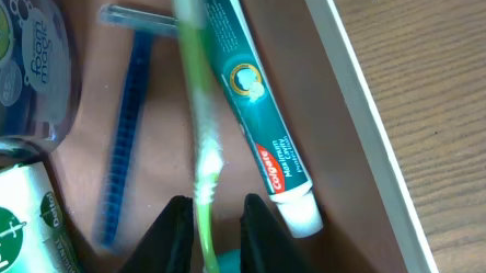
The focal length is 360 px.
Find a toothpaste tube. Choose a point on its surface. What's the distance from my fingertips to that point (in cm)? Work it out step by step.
Where the fingertips would meet: at (204, 213), depth ≈ 9.5 cm
Toothpaste tube: at (233, 58), depth ≈ 17.4 cm
Ahead = object depth - fingertip depth = 17.4 - 9.5 = 7.9 cm
Right of the fingertips ≈ 1.4 cm
Down from the fingertips ≈ -4.8 cm
Total distance = √(ahead² + right² + down²) = √(7.9² + 1.4² + (-4.8)²) = 9.3 cm
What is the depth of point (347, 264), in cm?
15.7
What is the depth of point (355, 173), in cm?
11.9
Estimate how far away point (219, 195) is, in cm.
18.2
